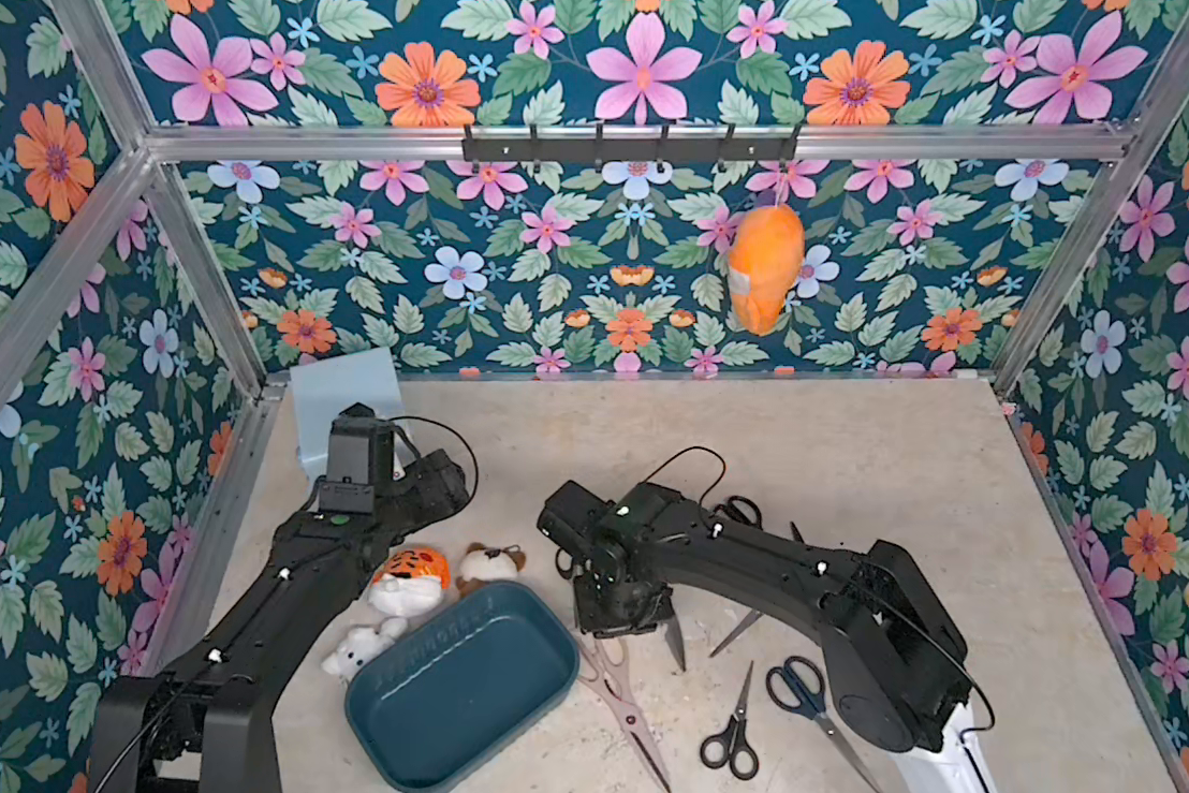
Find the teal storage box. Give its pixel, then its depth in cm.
(441, 700), 90.8 cm
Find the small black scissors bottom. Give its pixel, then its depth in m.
(734, 746), 0.866 m
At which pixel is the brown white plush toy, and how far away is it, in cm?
(481, 564), 98.5 cm
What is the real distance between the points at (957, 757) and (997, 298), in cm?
79.8
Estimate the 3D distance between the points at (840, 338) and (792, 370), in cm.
9.1
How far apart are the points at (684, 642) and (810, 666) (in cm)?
15.0
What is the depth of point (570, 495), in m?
0.780
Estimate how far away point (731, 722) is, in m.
0.884
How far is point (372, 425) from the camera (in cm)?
72.4
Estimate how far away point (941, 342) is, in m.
1.222
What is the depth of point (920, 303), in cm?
116.8
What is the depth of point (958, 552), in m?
1.017
